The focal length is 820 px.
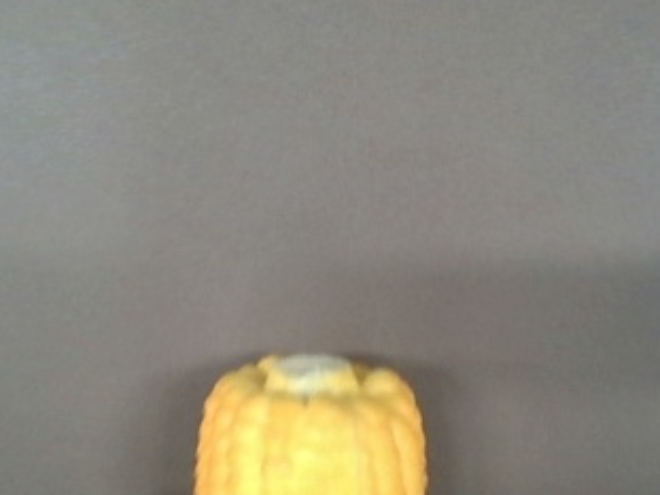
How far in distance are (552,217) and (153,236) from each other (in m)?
0.097

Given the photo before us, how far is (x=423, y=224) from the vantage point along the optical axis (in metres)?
0.200

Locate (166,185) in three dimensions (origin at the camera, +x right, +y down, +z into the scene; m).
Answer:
(-0.040, -0.015, 0.202)

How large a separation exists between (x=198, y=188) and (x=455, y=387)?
0.080 metres

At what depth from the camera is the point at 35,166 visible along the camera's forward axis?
0.202 m

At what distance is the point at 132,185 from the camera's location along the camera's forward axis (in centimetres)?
20.2

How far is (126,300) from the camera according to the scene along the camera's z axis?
0.204 metres

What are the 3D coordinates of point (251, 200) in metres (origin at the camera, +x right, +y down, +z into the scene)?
(-0.019, -0.011, 0.201)

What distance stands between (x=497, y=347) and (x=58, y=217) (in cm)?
11.3

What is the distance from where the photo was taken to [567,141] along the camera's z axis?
0.648ft

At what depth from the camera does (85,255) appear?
20.4 centimetres

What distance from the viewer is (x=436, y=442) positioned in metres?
0.204

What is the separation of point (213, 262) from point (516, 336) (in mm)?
77

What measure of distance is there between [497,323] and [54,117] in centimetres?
12.0

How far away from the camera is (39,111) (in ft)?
0.661

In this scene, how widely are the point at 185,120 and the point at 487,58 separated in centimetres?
7.3

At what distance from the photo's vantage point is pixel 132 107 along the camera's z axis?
20.0cm

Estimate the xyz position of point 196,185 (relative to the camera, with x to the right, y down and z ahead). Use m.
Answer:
(-0.033, -0.015, 0.201)
